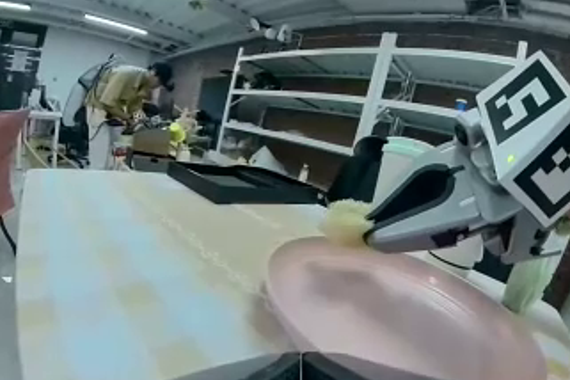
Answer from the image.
Can I get the width of the sponge at (343, 224) in mm? Number only. Answer: 44
At what distance from the camera does the sponge at (343, 224) appear in mm? Number only. Answer: 243
Measure how far the sponge at (343, 224) and the pink round plate at (387, 309) are from each other. I need it in mm. Number only. Answer: 96
I want to know how far the pink round plate at (387, 309) is from the camera. I need it in mm. Number only. Answer: 248
